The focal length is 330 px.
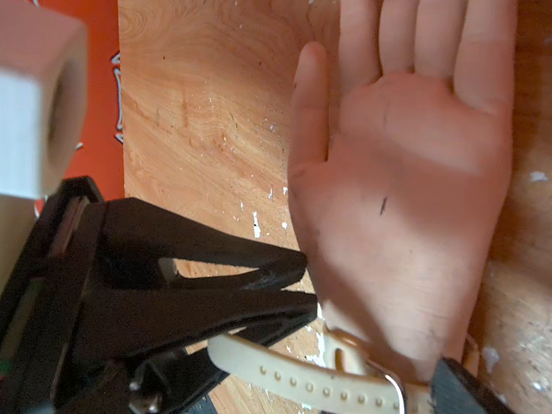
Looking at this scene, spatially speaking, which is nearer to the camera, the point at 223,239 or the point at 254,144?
the point at 223,239

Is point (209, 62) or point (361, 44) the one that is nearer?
point (361, 44)

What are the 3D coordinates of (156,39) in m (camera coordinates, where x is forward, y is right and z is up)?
(0.411, -0.152, 0.198)

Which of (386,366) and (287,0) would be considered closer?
(386,366)

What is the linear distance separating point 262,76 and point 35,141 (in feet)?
0.599

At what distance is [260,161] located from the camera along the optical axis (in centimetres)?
24.4

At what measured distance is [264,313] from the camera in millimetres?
118

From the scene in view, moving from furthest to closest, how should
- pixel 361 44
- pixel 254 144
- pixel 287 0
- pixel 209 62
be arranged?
pixel 209 62 → pixel 254 144 → pixel 287 0 → pixel 361 44

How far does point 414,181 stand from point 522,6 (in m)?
0.063

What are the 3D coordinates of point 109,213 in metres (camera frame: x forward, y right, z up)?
(0.130, -0.065, -0.002)

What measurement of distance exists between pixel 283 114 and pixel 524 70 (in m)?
0.135

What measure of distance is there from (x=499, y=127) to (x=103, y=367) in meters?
0.138

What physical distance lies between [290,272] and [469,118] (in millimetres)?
85

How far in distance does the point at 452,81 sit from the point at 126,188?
26.13 inches

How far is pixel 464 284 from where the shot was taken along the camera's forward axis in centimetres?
11.2

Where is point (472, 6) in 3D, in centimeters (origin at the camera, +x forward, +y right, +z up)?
(10.3, 6.4, 6.1)

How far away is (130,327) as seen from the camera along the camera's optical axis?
0.343ft

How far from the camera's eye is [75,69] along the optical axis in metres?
0.080

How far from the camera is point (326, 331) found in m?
0.139

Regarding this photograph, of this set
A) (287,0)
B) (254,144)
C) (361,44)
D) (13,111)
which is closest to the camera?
(13,111)

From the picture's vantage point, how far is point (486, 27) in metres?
0.100

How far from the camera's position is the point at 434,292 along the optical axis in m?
0.113

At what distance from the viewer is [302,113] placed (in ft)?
0.470
